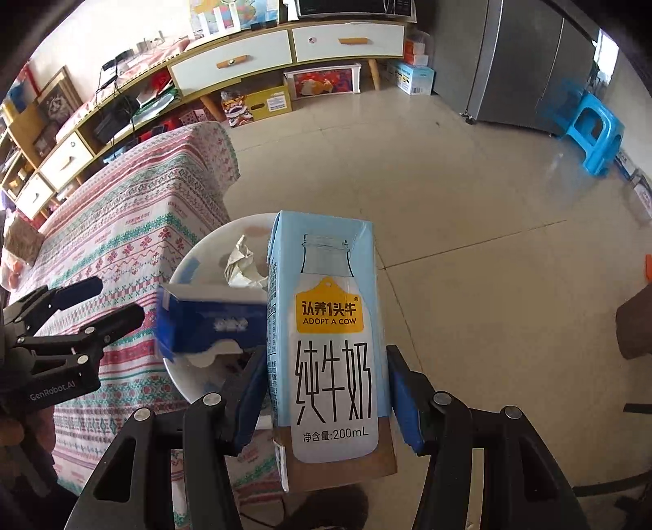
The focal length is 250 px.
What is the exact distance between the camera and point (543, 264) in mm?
522

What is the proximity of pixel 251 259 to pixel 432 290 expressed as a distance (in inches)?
16.53

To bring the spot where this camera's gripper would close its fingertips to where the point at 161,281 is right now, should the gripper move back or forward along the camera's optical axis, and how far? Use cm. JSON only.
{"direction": "forward", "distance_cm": 8.3}

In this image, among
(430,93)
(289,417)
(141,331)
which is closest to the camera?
(289,417)

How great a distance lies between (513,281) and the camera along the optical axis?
20.18 inches

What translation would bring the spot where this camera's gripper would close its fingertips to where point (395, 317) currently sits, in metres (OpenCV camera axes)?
(0.139, 0.026, 0.374)

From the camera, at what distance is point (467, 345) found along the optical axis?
467 mm

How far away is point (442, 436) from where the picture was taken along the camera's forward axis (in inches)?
2.29

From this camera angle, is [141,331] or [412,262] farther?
[412,262]

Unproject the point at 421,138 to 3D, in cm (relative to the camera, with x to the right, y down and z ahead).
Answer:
(33.5, -53.3, 74.4)

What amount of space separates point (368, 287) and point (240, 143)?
95.3cm

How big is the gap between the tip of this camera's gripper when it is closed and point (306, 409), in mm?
50

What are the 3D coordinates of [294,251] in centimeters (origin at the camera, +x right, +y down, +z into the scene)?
(-1.3, -1.3, 9.4)

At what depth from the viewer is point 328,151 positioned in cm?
72.8

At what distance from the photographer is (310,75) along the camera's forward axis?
810 millimetres

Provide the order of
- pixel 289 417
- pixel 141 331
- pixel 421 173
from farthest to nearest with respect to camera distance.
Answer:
pixel 421 173 → pixel 141 331 → pixel 289 417

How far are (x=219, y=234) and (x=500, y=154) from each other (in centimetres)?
103.0

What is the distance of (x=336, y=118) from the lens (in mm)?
819

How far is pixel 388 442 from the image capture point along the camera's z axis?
3.27 inches

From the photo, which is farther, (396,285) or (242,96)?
(242,96)

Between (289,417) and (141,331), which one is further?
(141,331)

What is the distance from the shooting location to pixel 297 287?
91 millimetres

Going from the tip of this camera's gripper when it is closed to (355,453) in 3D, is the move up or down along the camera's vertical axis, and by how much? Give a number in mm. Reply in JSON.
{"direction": "down", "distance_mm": 26}

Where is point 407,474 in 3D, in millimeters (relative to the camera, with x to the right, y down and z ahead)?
(156, 366, 374)

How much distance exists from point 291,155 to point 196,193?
51.7 centimetres

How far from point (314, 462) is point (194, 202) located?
0.345 m

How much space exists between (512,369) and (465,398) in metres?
0.140
